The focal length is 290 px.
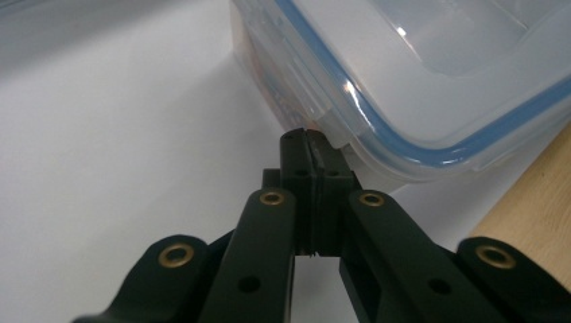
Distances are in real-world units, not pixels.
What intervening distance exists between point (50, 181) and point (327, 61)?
0.123 meters

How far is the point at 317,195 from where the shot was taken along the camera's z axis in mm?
87

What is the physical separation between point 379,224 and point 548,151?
177 mm

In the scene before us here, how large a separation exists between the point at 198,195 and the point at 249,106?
5.2 cm

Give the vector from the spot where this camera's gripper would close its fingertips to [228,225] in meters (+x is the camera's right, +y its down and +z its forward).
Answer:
(-0.029, 0.032, 0.018)

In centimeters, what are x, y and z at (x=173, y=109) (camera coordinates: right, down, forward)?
(-5.5, -2.5, 14.2)

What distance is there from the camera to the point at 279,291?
52mm

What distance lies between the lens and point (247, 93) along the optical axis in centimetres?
15.2

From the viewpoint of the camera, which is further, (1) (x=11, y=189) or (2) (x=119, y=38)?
(2) (x=119, y=38)

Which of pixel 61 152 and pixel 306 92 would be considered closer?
pixel 306 92

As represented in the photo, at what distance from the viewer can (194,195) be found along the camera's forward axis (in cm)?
12.8

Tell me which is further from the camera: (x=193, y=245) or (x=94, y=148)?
(x=94, y=148)

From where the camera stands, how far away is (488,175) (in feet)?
0.503

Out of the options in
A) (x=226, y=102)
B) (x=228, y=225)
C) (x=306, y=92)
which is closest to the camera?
(x=306, y=92)

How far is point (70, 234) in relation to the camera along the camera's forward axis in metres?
0.116

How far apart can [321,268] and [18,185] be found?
130 millimetres

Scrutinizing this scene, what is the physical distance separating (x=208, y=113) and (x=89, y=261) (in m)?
0.080

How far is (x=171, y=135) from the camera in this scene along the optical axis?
0.137 meters

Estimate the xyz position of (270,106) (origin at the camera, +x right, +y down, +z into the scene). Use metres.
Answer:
(-0.008, -0.028, 0.150)

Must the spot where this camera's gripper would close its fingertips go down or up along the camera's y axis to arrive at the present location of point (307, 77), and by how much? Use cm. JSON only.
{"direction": "up", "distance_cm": 2.4}

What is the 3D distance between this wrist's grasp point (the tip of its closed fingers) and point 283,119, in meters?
0.037

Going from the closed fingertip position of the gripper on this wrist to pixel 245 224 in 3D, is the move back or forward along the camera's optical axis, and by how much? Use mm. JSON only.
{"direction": "back", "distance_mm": 38}

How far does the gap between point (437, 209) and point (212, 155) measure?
111 millimetres

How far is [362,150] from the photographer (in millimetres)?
95

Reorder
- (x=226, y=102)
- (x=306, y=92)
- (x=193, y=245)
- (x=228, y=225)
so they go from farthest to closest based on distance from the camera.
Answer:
(x=226, y=102) > (x=228, y=225) > (x=306, y=92) > (x=193, y=245)

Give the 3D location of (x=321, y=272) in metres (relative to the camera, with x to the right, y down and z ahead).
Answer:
(0.015, 0.046, 0.121)

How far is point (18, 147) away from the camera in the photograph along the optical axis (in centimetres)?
12.6
